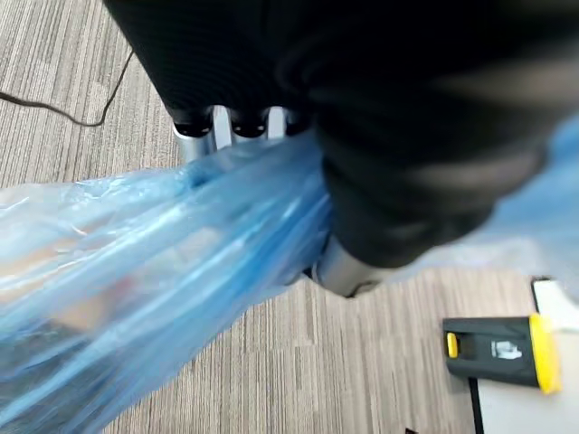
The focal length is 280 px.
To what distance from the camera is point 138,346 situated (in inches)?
2.89

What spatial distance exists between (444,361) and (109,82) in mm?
1662

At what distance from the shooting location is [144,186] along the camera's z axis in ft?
0.383

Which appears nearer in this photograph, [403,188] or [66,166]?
[403,188]

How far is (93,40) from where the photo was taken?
62.1cm

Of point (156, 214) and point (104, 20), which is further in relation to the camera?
point (104, 20)

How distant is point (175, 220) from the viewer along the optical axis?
0.308 feet

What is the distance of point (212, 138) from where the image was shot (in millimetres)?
124

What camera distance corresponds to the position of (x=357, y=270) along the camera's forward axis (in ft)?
0.325

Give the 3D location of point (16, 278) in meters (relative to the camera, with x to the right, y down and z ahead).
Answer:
(-0.072, 0.012, 0.073)

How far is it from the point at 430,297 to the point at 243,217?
1.497 meters

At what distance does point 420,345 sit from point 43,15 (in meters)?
1.579

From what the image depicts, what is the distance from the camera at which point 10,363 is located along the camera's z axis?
6.7 cm

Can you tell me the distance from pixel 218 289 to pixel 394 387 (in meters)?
1.207

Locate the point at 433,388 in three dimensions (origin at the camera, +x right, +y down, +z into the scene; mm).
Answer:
(611, 687, 1263)

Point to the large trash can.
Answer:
(498,352)

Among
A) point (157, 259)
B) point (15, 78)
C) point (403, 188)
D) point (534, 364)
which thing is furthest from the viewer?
point (534, 364)

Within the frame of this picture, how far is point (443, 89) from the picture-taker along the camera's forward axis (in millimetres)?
47
